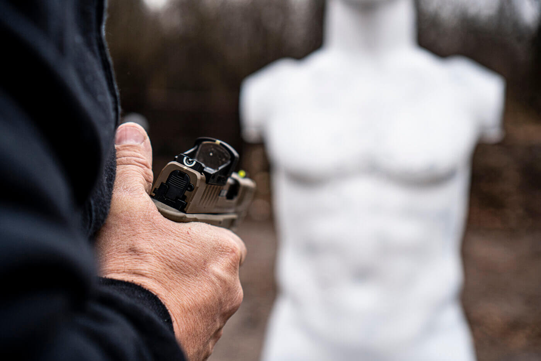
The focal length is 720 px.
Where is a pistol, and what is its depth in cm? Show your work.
Pixel: (204, 186)
Opposite edges: (152, 188), (254, 183)
Span in the image = √((254 - 152)² + (188 - 183)²) = 102 px
Real span ≈ 7.5 cm
Distance from the camera = focal length · real span / span in the image = 720 · 7.5 / 102 = 52.9 cm
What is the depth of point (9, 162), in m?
0.318
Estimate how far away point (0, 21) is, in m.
0.324
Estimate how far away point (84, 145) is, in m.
0.355
